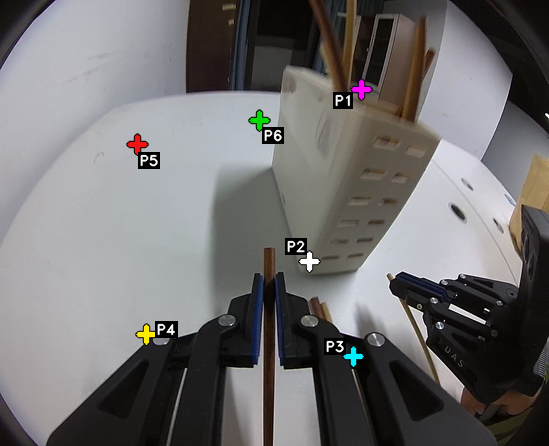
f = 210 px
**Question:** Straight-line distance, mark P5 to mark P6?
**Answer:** Roughly 292 mm

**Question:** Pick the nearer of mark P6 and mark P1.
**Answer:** Mark P6

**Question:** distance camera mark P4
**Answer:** Roughly 151 mm

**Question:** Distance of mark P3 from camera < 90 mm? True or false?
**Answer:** True

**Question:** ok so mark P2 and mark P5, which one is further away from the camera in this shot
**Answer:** Mark P5

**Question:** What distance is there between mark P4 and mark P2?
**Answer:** Roughly 168 mm

